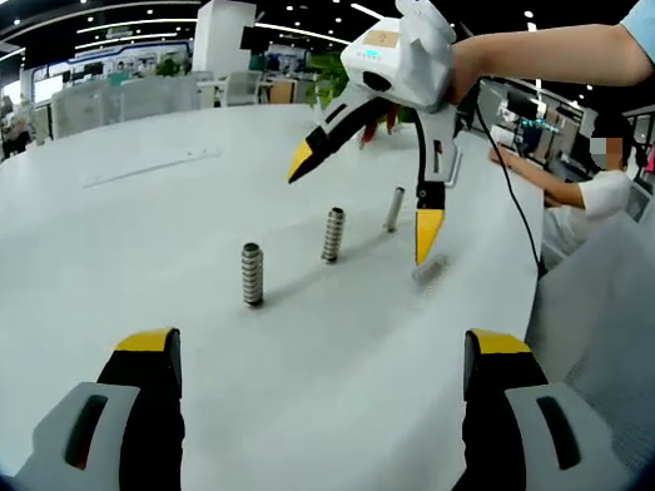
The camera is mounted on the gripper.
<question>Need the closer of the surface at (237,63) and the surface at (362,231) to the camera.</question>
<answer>the surface at (362,231)</answer>
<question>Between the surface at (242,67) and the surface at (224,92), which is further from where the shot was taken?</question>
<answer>the surface at (242,67)</answer>
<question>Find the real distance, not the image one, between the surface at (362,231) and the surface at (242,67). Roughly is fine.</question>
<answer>4989 mm</answer>
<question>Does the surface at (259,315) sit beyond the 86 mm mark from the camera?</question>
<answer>yes</answer>
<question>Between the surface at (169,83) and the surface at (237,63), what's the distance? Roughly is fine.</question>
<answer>4050 mm</answer>
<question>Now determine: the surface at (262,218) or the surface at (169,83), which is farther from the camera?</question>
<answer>the surface at (169,83)</answer>
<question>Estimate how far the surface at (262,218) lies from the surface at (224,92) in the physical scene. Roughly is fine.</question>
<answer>3064 mm</answer>
